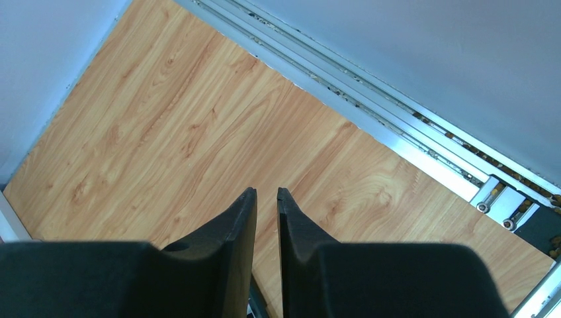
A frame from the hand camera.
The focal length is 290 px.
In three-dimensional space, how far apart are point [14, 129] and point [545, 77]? About 74.2 centimetres.
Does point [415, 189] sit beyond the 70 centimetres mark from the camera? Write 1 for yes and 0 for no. 0
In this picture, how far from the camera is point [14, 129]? 50.7 centimetres or so.
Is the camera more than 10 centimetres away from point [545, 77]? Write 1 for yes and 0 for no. 1
